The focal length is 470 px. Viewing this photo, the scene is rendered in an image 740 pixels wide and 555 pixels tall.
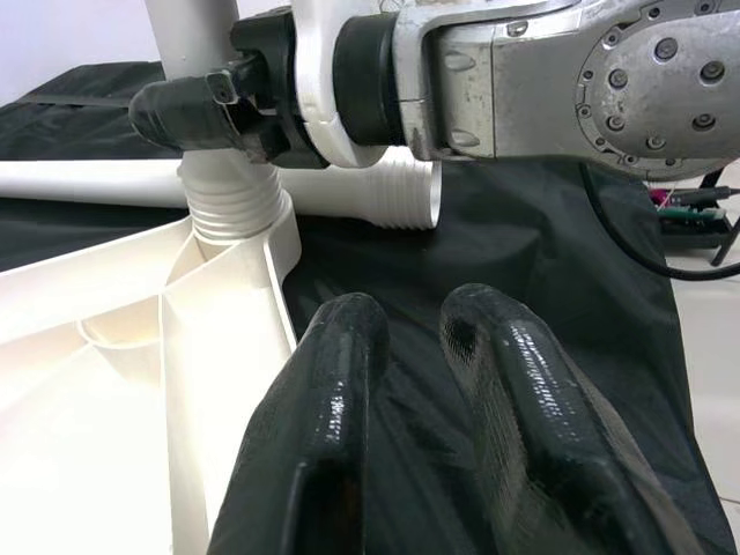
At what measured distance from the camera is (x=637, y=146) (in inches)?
5.30

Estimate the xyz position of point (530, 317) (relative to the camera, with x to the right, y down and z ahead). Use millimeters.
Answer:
(25, 7, 78)

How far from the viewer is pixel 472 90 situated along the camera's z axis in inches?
5.76

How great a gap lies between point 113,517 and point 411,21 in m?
0.200

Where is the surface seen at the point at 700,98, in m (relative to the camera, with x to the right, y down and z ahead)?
(0.084, -0.045, 0.122)

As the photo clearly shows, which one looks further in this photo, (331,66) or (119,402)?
(119,402)

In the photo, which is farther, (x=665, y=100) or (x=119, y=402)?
(x=119, y=402)

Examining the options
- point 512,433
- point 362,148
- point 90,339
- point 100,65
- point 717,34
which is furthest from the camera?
point 100,65

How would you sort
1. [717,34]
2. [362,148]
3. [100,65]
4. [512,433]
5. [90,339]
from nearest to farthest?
[512,433] < [717,34] < [362,148] < [90,339] < [100,65]

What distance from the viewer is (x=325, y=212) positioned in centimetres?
28.6

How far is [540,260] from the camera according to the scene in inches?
10.22

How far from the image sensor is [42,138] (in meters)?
0.453

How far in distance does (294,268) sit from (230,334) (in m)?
0.062

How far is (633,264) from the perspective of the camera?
0.827 feet

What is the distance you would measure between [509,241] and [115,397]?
0.713ft

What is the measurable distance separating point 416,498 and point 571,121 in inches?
5.45

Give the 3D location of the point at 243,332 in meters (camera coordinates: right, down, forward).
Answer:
(-0.064, 0.028, 0.230)

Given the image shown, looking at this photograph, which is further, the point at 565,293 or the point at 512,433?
the point at 565,293

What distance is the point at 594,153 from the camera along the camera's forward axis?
0.142 meters

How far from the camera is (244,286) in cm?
24.8

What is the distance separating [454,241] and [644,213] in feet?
0.372

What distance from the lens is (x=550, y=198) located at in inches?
11.67

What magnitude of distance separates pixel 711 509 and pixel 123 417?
23.3 cm
